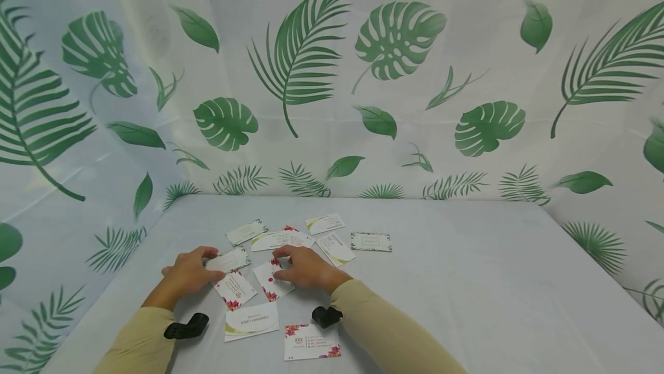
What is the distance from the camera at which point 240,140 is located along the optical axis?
24.57 inches

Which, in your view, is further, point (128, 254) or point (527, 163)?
point (527, 163)

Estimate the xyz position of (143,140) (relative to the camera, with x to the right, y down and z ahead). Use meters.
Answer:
(-0.371, -0.106, 0.520)

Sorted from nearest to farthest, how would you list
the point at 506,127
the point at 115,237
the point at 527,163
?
the point at 115,237 < the point at 506,127 < the point at 527,163

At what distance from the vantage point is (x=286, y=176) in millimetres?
691

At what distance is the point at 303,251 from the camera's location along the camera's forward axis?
463 mm

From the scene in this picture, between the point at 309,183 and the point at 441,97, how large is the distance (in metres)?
0.39

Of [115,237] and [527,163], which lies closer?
[115,237]

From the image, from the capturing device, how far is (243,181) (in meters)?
0.71

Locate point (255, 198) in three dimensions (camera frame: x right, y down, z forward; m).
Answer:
(-0.192, 0.035, 0.727)

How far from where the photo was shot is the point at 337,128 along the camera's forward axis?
1.872ft

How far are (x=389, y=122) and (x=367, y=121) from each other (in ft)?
0.16

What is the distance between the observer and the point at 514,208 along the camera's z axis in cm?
68.3

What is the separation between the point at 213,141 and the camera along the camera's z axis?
0.61 meters

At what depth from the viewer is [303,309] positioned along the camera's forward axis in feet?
1.49

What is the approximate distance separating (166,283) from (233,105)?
41.3cm

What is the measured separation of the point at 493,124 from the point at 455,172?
152mm

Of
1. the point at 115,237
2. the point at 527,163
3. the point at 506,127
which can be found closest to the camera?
the point at 115,237

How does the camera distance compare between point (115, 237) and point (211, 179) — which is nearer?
point (115, 237)

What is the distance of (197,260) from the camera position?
467mm

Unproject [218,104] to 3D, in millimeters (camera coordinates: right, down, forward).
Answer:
(-230, -203, 558)

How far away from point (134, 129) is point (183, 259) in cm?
29.8

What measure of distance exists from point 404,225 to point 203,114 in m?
0.56
